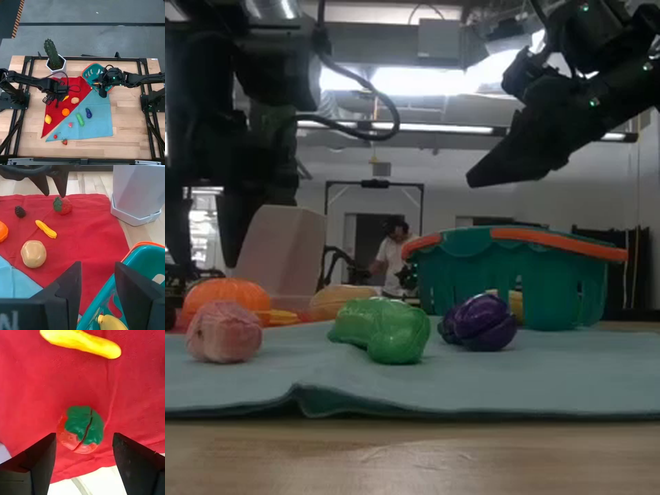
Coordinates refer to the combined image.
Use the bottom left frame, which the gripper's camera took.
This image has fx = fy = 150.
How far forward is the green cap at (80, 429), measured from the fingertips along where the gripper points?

0.9 centimeters

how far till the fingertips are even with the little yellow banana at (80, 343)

3.0 centimeters

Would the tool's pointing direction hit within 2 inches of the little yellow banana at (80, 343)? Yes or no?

no

